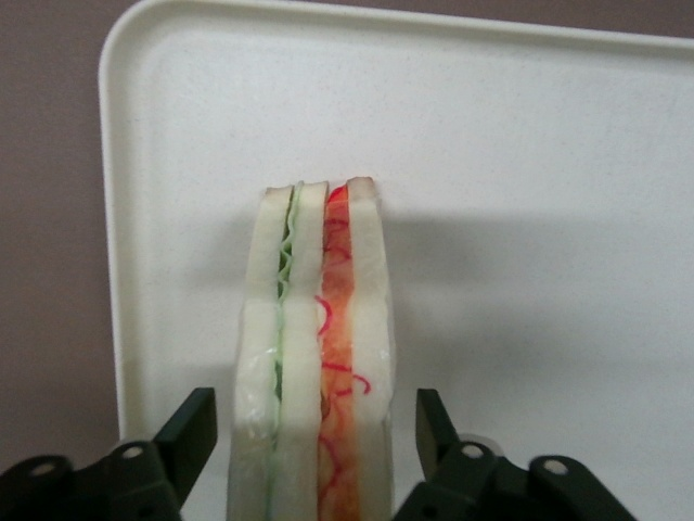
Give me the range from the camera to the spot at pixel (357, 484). 11.4 centimetres from the camera.
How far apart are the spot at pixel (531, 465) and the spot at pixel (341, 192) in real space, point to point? ~11.2 centimetres
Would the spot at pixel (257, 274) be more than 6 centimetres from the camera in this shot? Yes
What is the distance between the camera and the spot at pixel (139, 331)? Depth: 19.1 centimetres.
